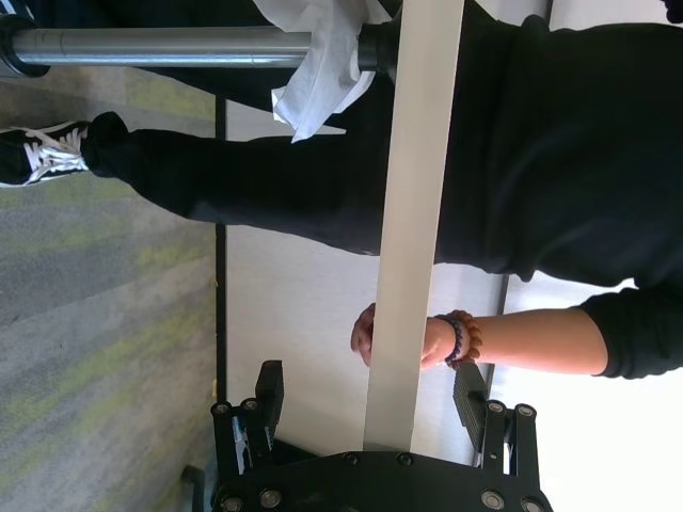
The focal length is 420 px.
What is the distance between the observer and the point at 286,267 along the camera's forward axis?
147.6 cm

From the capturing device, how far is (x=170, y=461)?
141.0 cm

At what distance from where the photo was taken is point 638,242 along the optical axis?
512 mm

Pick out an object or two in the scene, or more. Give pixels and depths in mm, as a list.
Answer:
- crumpled white sheet (321,64): 265 mm

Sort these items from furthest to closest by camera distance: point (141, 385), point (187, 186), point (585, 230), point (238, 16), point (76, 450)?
1. point (141, 385)
2. point (76, 450)
3. point (187, 186)
4. point (238, 16)
5. point (585, 230)

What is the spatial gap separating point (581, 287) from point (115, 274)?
1284mm

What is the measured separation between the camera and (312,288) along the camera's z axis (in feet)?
4.795

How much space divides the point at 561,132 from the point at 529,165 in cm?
5.1

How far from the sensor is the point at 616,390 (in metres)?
1.252

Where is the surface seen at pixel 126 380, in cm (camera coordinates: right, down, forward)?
(-59.7, 33.8, 115.9)

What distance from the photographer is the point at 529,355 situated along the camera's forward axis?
52.1cm

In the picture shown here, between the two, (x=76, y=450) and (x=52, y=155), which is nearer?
(x=52, y=155)

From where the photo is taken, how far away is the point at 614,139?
0.487 meters

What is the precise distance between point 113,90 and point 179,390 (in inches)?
37.11

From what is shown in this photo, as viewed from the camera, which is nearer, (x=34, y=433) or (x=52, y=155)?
(x=52, y=155)

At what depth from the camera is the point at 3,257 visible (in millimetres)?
799

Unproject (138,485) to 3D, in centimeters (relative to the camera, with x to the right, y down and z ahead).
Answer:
(-61.9, 69.3, 126.9)

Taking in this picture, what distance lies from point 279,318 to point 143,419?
529 mm
